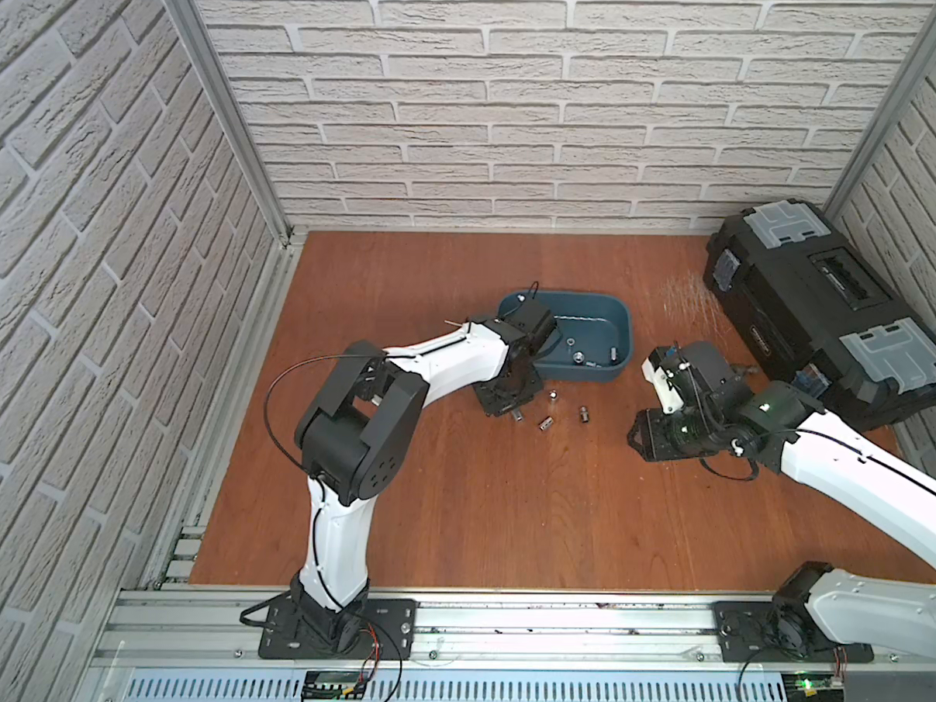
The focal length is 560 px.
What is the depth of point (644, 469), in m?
0.90
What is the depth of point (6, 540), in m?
0.60
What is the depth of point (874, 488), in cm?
48.6
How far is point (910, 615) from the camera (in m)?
0.52
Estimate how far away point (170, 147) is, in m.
0.87
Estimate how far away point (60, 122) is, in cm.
65.5
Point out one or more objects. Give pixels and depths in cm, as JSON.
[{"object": "black grey toolbox", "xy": [786, 274], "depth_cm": 94.5}]
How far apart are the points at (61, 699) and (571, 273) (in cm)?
98.2
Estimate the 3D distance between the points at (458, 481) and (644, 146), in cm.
70.8
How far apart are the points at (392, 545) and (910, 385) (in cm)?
78.7
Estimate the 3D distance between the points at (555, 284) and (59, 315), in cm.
78.4
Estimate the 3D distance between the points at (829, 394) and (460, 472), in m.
0.58
